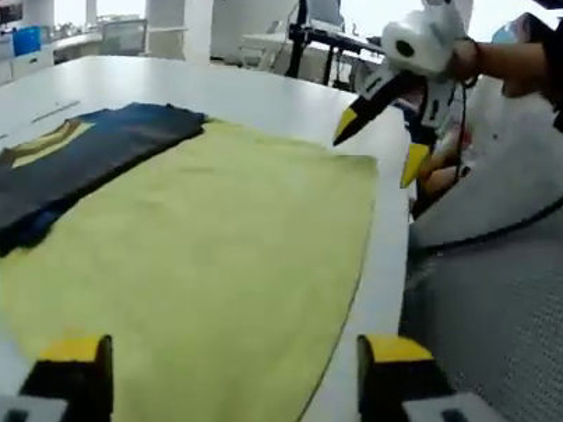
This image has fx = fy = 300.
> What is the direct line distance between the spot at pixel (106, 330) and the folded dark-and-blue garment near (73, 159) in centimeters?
approximately 22.2 centimetres
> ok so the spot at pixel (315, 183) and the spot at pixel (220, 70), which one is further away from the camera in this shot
the spot at pixel (220, 70)
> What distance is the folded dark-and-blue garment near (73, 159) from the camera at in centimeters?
approximately 26.3 centimetres
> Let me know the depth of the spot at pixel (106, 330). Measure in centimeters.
approximately 13.6 centimetres
